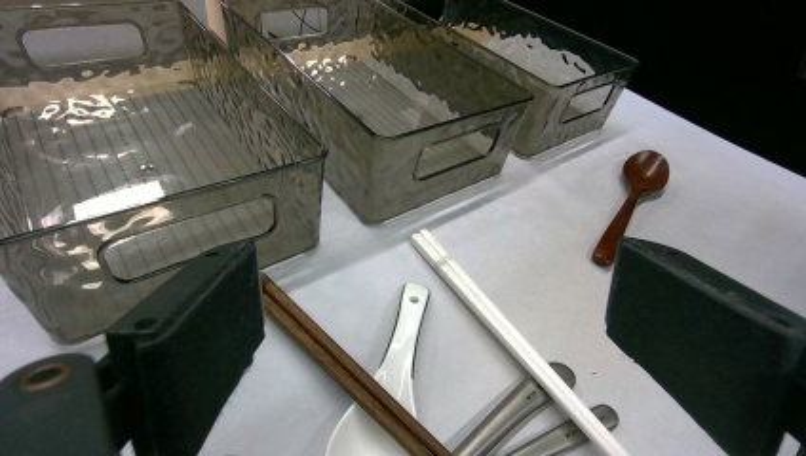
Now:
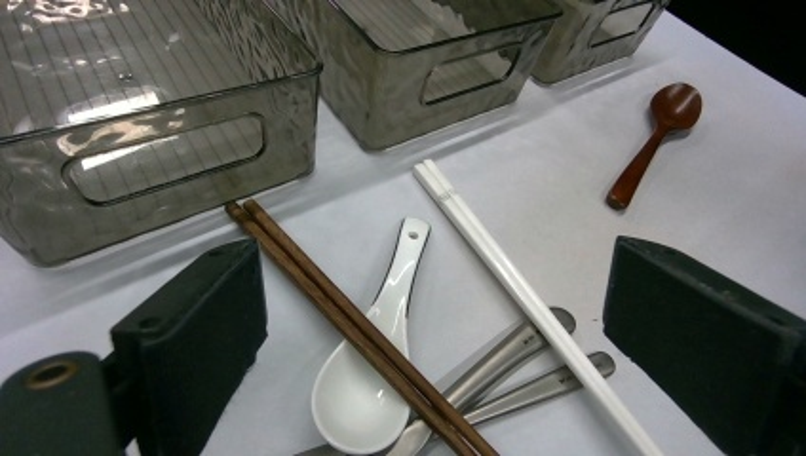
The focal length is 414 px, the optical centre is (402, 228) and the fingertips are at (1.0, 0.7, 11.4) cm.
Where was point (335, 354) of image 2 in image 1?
[345, 417]
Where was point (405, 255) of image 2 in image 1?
[407, 319]
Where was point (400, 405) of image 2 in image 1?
out of view
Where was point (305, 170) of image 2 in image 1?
[310, 244]
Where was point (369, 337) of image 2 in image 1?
[377, 397]
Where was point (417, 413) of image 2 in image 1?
out of view
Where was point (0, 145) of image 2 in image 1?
[49, 232]
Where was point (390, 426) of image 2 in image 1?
out of view
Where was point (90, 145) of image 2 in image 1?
[123, 230]
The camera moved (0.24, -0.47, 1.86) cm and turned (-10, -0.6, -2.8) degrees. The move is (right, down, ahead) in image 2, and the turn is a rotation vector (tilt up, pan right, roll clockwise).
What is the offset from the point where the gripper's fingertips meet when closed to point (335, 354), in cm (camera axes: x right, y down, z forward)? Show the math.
Same point in image 1: (345, 417)
Lens distortion: small
Corrected for the turn = (345, 417) rotated by (10, 0.6, 2.8) degrees = (346, 333)
Shift in y = 333 − 354 = -21 px
Pixels from centre = 333 − 228 = 105 px
Depth = (focal length × move down − pixels from centre × move ahead) / shift = (414 × (-0.47) − 105 × 1.86) / (-21) = (-194.58 − 195.3) / (-21) = -389.88 / (-21) = 18.6 cm
Right of the camera = (x − centre x) × depth / focal length = (335 − 402) × 18.6 / 414 = -3.0 cm
Down from the camera = (y − centre y) × depth / focal length = (354 − 228) × 18.6 / 414 = 5.7 cm
From the fingertips = (right, down, depth) − fingertips = (-3.0, 5.7, 18.6) − (1.0, 0.7, 11.4) = (-4.0, 5.0, 7.2) cm
Would the fingertips close on that exact spot? no
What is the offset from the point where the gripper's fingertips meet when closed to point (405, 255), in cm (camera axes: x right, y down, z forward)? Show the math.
Same point in image 1: (407, 319)
Lens distortion: small
Corrected for the turn = (407, 319) rotated by (10, 0.6, 2.8) degrees = (409, 246)
Shift in y = 246 − 255 = -9 px, too small to triangulate
Depth by eye ≈ 22.6 cm
Right of the camera = (x − centre x) × depth / focal length = (405 − 402) × 22.6 / 414 = 0.2 cm
Down from the camera = (y − centre y) × depth / focal length = (255 − 228) × 22.6 / 414 = 1.5 cm
From the fingertips = (right, down, depth) − fingertips = (0.2, 1.5, 22.6) − (1.0, 0.7, 11.4) = (-0.8, 0.8, 11.2) cm
Would the fingertips close on that exact spot? no
